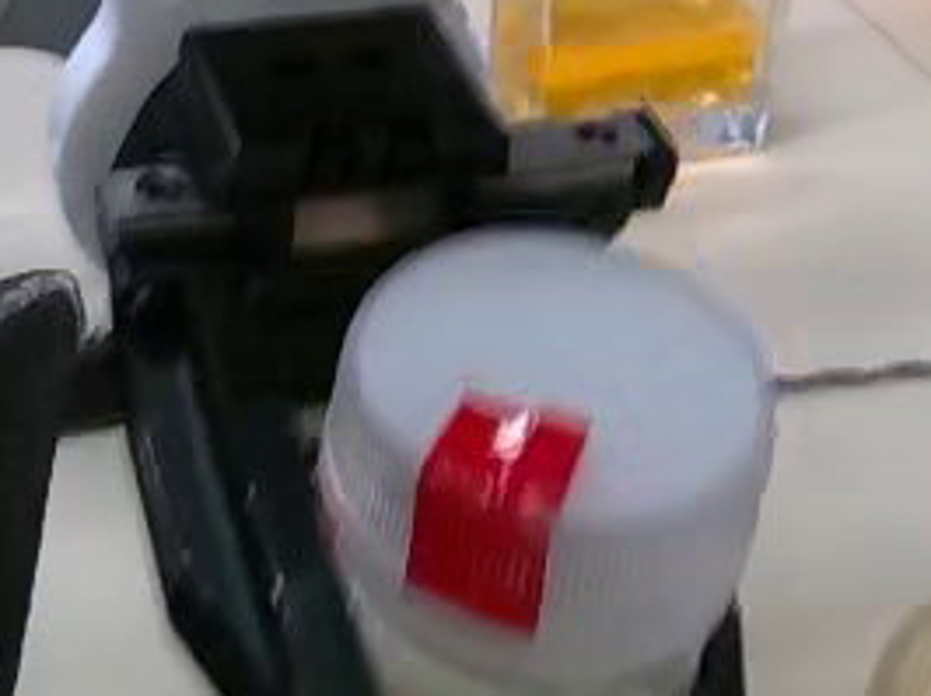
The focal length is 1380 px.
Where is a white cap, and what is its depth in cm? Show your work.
Location: (582, 354)
Opposite edges: (329, 402), (759, 515)
Apparent size = sqrt((759 - 329)**2 + (515 - 402)**2) = 445 px
Physical size ~ 3.8 cm
Depth = focal length * physical size / apparent size = 1380 * 3.8 / 445 = 11.8 cm
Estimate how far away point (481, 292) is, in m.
0.125
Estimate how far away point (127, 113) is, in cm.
19.5
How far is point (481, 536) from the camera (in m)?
0.109
